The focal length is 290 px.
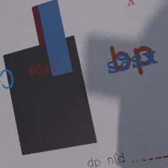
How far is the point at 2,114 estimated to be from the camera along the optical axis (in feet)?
0.498

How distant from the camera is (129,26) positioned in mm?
127

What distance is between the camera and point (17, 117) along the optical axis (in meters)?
0.149

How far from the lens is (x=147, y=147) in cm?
12.7

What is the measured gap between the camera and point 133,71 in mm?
127
